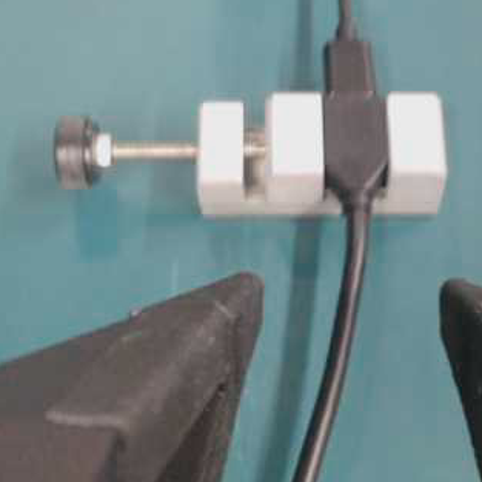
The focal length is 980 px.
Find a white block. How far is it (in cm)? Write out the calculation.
Position in the image: (220, 116)
Opposite edges: (220, 102), (220, 213)
Size in pixels = 213 - 102 = 111 px
Physical size: about 2.8 cm
Distance from the camera = focal length * physical size / size in pixels = 980 * 2.8 / 111 = 24.7 cm
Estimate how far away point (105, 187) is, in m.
0.263
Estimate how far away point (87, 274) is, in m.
0.250
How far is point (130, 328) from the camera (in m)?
0.110
